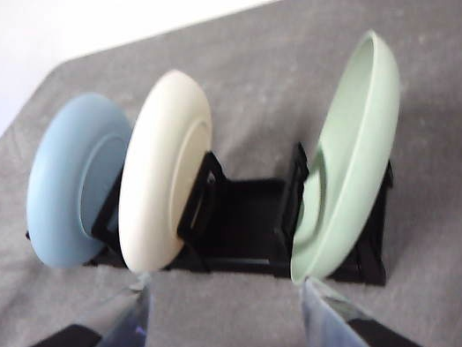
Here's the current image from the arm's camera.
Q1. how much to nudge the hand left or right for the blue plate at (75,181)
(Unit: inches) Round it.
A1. left 6in

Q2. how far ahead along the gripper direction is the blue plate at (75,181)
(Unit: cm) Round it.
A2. 26cm

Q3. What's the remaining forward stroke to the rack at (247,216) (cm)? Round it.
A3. 30cm

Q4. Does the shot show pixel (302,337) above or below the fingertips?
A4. below

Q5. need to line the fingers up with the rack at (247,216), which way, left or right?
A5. right

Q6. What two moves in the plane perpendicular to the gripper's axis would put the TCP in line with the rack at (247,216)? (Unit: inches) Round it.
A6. right 1in, down 4in

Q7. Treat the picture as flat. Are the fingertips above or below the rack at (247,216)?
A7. below

